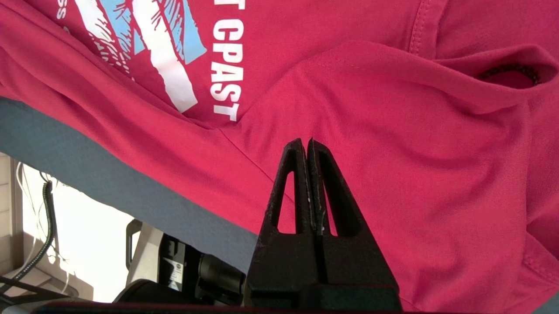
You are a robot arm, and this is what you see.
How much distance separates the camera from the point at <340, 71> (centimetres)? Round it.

18 cm.

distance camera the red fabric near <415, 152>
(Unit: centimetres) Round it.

17 cm.

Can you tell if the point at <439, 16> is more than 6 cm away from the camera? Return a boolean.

True

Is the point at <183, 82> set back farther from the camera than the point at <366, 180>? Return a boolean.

True

